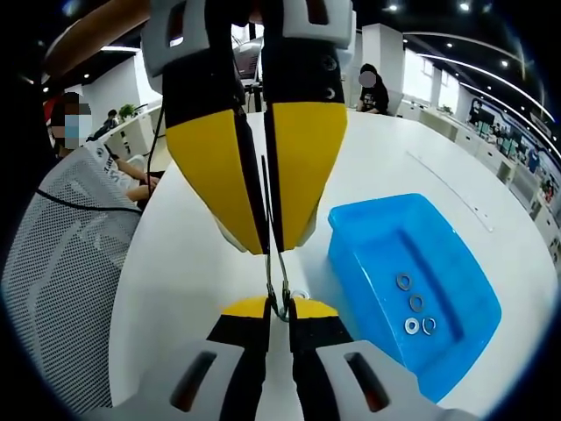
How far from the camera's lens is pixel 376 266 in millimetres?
159

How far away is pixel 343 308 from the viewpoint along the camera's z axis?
0.438 ft

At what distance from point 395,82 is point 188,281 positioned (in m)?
4.851

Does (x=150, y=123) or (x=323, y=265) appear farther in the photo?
(x=150, y=123)

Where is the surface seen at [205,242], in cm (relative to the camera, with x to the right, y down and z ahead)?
(-8.3, 3.1, 18.9)

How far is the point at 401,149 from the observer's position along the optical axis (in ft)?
1.274

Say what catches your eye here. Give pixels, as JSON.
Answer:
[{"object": "blue container", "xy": [456, 264]}, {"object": "thin tweezers", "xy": [270, 219]}]

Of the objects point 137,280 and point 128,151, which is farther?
point 128,151

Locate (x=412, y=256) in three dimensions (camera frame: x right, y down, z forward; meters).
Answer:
(0.141, 0.046, 0.161)

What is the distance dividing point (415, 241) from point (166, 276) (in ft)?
0.887

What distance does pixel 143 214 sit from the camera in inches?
8.92

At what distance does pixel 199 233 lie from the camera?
0.653 ft

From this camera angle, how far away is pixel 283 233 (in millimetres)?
61

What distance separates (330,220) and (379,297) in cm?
8.4

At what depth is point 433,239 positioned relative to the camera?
143mm

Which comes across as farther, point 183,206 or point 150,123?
point 150,123

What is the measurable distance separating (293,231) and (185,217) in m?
0.205

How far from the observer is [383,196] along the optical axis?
0.245 m
